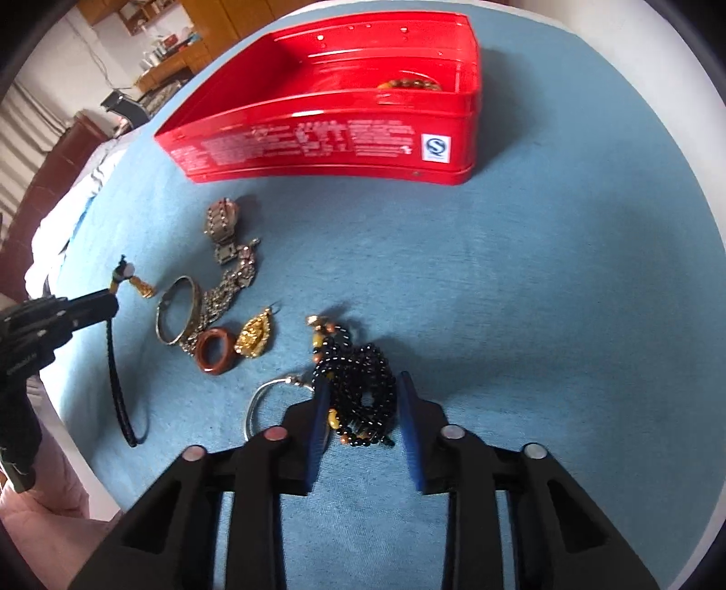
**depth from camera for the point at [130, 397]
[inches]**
6 inches

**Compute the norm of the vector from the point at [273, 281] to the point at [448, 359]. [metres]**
0.10 metres

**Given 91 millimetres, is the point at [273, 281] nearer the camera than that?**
no

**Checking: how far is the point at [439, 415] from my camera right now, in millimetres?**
87 millimetres

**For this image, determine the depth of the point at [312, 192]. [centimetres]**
17 centimetres

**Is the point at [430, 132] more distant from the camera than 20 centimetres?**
no

